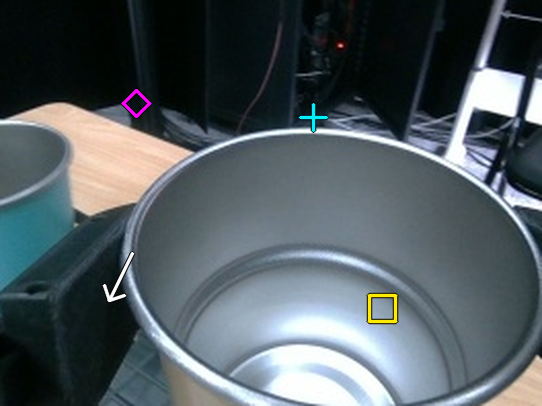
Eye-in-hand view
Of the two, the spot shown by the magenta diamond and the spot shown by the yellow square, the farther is the spot shown by the magenta diamond.
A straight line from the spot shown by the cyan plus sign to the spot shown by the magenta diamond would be 27.7 inches long.
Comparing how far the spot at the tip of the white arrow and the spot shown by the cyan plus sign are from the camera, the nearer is the spot at the tip of the white arrow.
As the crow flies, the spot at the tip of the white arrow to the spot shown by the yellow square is 3.1 inches.
